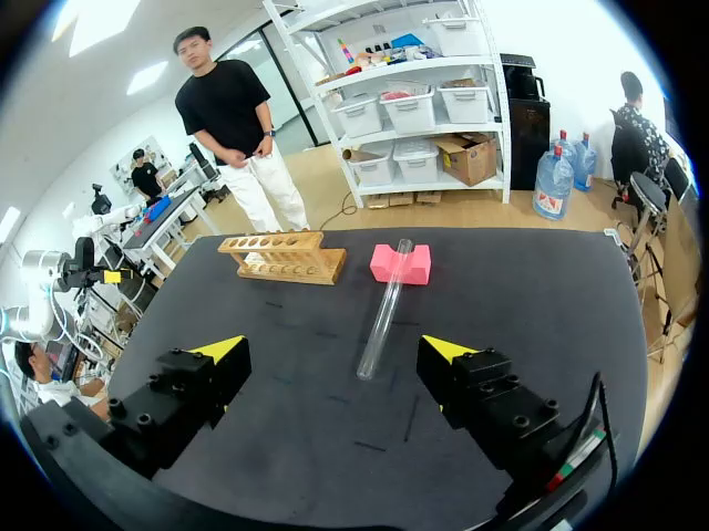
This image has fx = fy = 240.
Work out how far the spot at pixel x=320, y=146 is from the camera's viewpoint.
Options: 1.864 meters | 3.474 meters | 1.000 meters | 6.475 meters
3.474 meters

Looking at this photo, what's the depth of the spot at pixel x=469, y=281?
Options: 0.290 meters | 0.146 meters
0.290 meters

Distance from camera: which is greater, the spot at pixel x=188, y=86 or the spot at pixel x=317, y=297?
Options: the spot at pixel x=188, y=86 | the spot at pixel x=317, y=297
the spot at pixel x=188, y=86

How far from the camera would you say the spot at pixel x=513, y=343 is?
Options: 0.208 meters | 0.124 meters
0.208 meters

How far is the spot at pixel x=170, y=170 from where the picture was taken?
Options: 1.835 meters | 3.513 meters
3.513 meters

